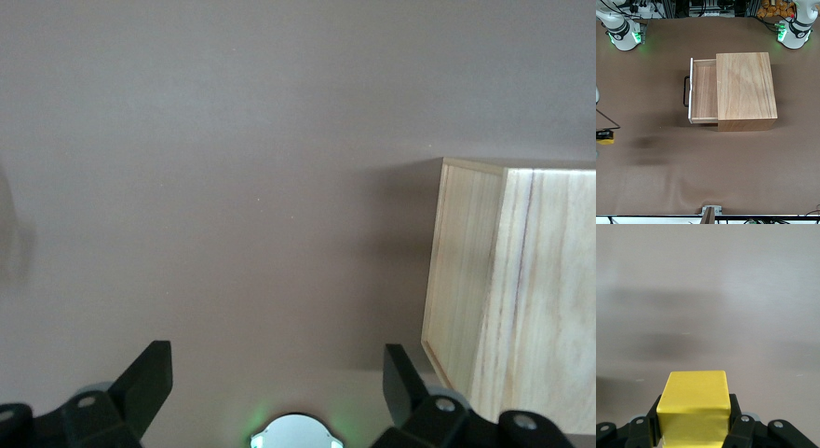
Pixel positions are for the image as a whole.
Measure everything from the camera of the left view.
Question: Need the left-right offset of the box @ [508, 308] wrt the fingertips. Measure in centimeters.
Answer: right 26.0 centimeters

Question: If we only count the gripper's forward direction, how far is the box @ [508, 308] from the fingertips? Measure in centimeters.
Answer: 26.5 centimeters

